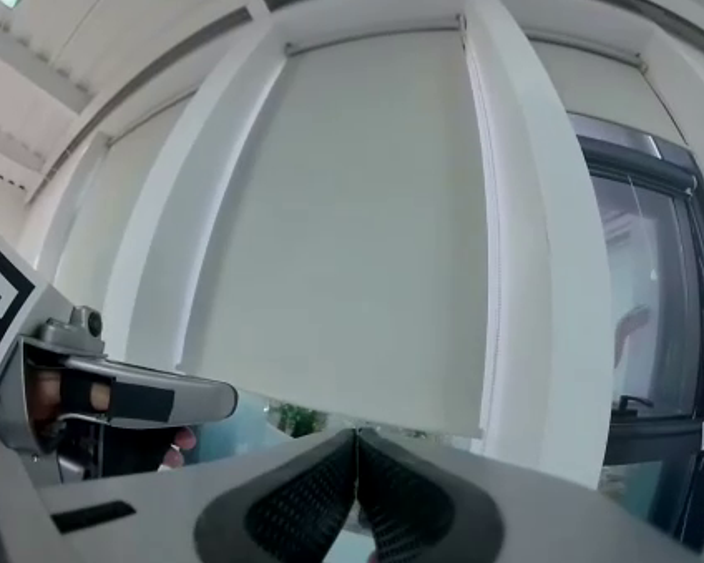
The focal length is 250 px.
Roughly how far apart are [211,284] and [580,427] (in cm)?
79.9

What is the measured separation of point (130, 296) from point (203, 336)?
21.0cm

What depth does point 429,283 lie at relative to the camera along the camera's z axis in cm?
48.2

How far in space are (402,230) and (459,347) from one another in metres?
0.271

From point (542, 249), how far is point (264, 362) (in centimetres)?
55.8

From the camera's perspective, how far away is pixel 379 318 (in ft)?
1.605

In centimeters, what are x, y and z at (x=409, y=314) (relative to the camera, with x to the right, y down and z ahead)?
(11.1, 6.4, 47.5)

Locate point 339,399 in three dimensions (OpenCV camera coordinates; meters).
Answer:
(-0.026, 0.232, 0.461)

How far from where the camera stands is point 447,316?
17.85 inches

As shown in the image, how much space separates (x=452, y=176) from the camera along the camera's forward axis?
0.539m

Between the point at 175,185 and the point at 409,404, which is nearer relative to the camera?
the point at 409,404

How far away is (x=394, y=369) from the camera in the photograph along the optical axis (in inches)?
17.74

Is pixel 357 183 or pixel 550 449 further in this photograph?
pixel 357 183

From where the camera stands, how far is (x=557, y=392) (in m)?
0.215

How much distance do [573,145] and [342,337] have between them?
21.08 inches

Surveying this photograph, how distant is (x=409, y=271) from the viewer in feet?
1.642

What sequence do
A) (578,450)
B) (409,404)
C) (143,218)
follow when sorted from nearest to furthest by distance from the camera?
(578,450) → (409,404) → (143,218)

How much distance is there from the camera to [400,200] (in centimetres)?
55.6

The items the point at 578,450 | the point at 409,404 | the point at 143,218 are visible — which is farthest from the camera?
the point at 143,218

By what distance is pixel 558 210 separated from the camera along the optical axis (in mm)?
274

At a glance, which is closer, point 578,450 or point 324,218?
point 578,450

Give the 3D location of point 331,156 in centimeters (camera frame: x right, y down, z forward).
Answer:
(-5.8, -34.1, 65.5)

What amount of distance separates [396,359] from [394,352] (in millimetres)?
13
